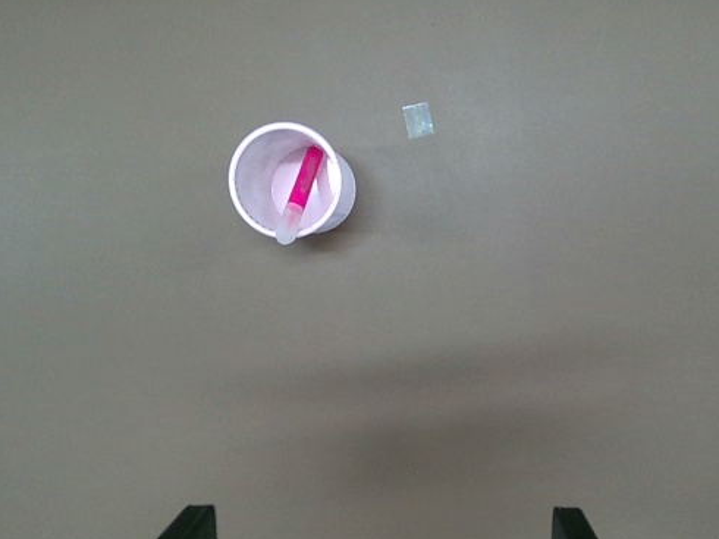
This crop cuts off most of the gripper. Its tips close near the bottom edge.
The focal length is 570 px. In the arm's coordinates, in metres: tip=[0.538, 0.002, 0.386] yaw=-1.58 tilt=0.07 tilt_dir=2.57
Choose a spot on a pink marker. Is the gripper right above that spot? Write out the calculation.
Pink marker: pixel (289, 221)
Where the gripper would land: (428, 308)
Gap right in the image ≈ -0.115 m
Gap up in the image ≈ 0.086 m
Image right, in the arm's axes = (cos(yaw), sin(yaw)) = (cos(-1.58), sin(-1.58)) = (-0.009, -1.000)
Image up, in the arm's axes = (-sin(yaw), cos(yaw)) = (1.000, -0.009)
Move = gap right × image right + gap up × image up = -0.115 × (-0.009, -1.000) + 0.086 × (1.000, -0.009) = (0.087, 0.114) m
Goal = tip + move = (0.538, 0.002) + (0.087, 0.114) = (0.625, 0.116) m
Distance to move = √(0.087² + 0.114²) = 0.143 m
Lined up (within 0.02 m)? 0.143 ≥ 0.02, so no
